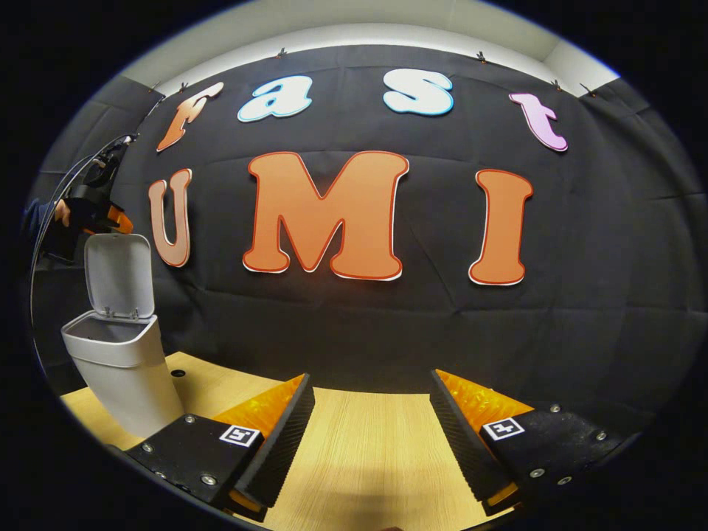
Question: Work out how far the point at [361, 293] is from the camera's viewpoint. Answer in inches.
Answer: 19.3 in

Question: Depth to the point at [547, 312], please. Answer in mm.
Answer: 451 mm

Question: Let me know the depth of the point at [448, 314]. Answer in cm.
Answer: 48.0 cm

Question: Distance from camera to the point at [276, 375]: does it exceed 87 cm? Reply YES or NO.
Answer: NO

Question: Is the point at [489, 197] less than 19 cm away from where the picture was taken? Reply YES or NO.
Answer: NO

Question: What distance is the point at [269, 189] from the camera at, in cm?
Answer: 48.1 cm

